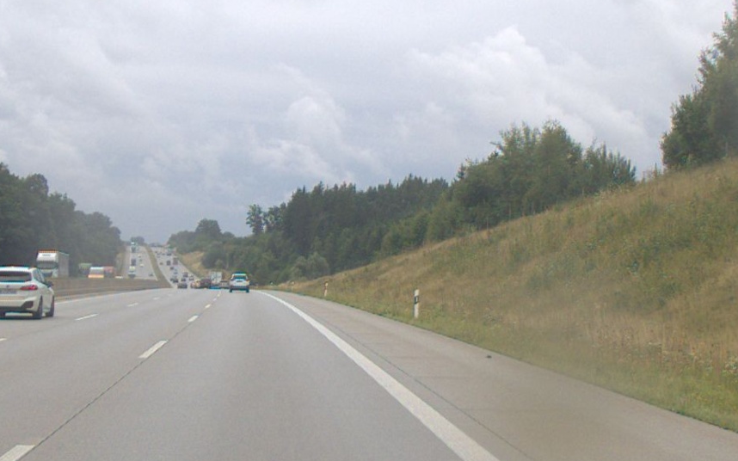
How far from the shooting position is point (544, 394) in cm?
1786

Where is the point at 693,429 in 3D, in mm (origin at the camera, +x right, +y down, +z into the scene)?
(3255, 1910, 14084)

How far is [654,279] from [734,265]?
260cm

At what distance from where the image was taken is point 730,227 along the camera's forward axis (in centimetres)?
4339

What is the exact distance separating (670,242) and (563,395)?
2997cm

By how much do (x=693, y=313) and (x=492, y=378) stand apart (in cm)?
1282

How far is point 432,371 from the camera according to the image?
21583 millimetres

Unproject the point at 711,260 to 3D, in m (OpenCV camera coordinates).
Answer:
(9.62, 0.81, 39.53)

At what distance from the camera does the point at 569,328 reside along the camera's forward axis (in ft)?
126

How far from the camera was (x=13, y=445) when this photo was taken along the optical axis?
11.8m

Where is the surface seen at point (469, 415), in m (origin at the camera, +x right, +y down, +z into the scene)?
(1.09, 1.93, 15.17)

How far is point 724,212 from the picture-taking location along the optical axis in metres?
45.3

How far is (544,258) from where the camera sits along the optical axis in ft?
208

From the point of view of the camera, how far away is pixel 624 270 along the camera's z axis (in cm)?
4550

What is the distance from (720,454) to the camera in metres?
12.0
